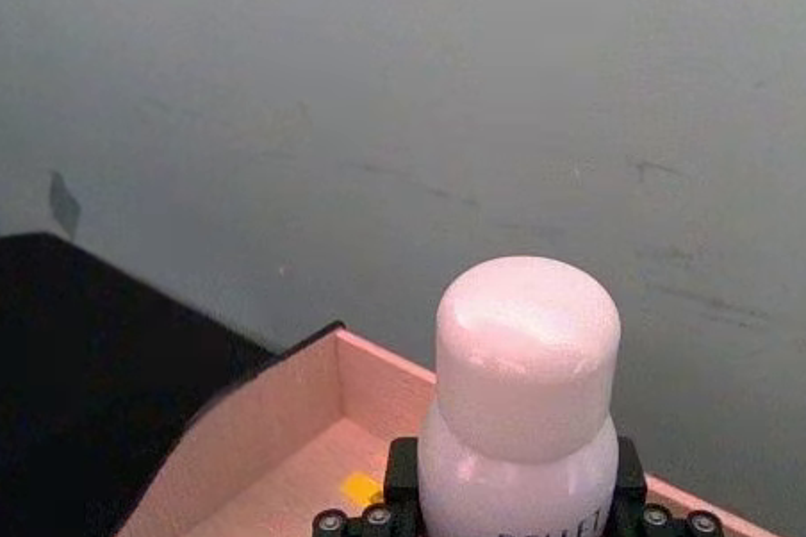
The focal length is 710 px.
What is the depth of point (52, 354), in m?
0.563
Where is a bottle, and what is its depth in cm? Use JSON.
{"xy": [516, 466], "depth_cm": 12.7}
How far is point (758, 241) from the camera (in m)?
0.301
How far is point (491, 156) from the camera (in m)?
0.368
